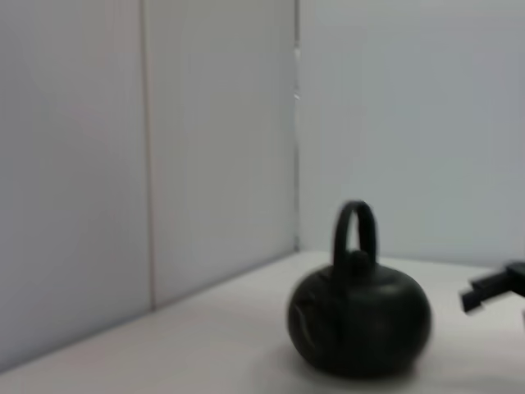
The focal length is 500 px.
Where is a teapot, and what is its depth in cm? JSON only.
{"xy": [358, 312], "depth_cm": 41.8}
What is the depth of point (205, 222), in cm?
73.7
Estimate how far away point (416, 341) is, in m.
0.426
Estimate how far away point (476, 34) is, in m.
0.773
